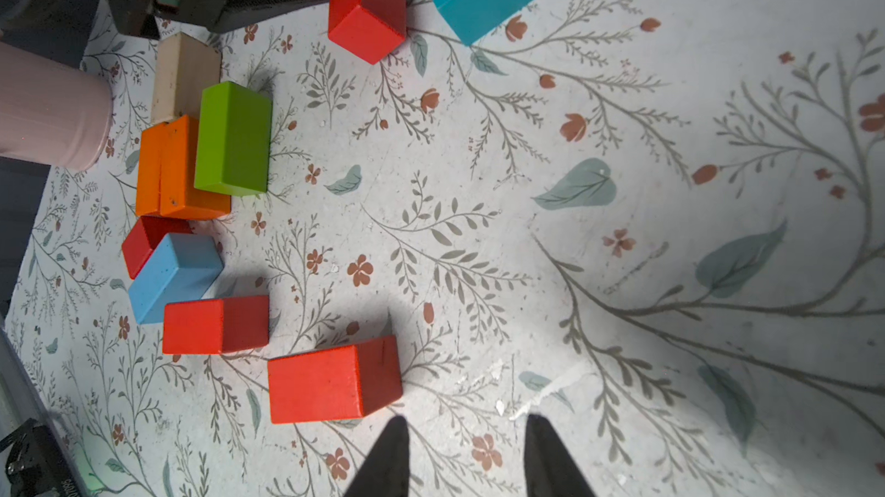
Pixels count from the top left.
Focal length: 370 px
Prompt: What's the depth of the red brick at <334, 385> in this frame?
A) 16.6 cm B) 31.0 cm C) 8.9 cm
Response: A

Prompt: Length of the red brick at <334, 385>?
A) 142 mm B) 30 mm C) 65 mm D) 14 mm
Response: C

